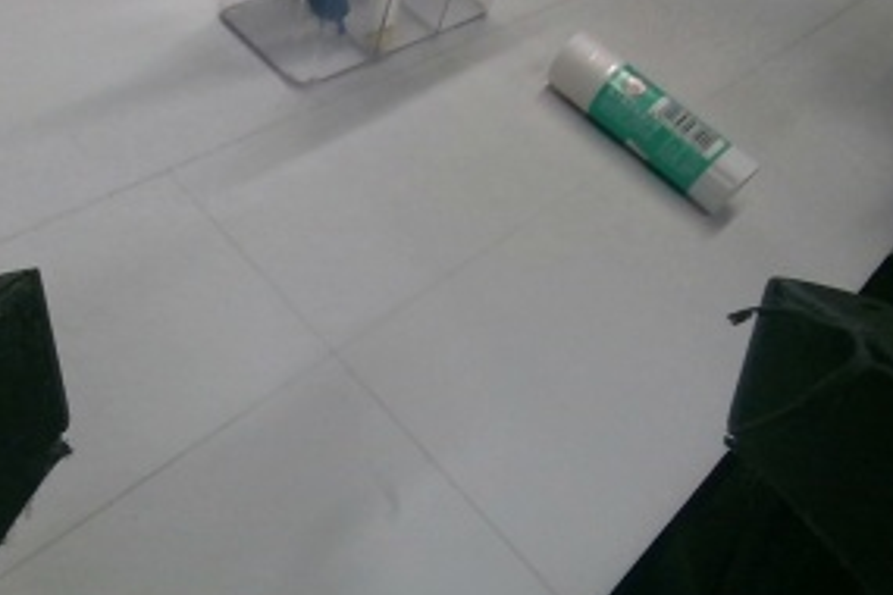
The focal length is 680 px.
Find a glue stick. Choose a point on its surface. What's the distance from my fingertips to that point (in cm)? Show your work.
Where the fingertips would meet: at (381, 330), depth ~ 10.8 cm
Glue stick: at (690, 155), depth ~ 28.0 cm
Forward = object depth - fingertip depth = 28.0 - 10.8 = 17.2 cm
Right of the fingertips ~ 13.6 cm
Down from the fingertips ~ -8.0 cm
Distance = sqrt(forward**2 + right**2 + down**2) = sqrt(17.2**2 + 13.6**2 + (-8.0)**2) = 23.3 cm
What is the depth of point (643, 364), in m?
0.243
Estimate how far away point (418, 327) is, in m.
0.230
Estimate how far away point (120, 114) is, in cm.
25.2
